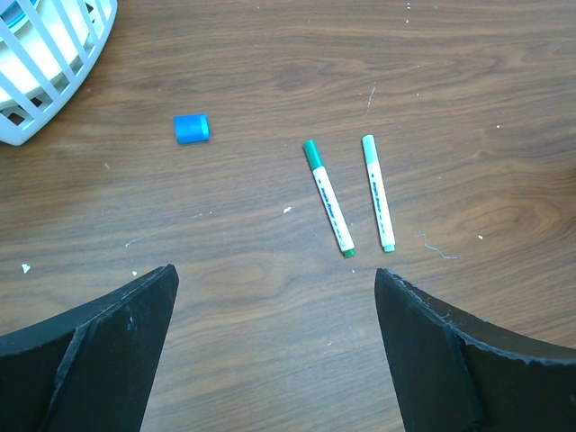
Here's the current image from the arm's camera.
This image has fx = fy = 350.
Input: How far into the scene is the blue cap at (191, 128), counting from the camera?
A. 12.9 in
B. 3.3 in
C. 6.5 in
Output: A
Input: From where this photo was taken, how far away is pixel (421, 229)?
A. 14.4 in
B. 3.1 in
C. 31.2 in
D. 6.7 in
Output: A
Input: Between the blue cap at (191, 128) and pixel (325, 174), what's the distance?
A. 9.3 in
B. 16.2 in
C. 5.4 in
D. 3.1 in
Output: C
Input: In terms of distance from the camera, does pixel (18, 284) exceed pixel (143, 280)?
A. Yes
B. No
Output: A
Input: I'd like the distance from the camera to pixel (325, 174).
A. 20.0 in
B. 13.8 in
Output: B
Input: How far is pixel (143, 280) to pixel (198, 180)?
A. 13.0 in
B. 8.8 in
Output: B
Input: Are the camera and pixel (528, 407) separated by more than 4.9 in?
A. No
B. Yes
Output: A
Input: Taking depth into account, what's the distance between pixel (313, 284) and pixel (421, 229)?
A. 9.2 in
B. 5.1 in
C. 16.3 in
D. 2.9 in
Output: B
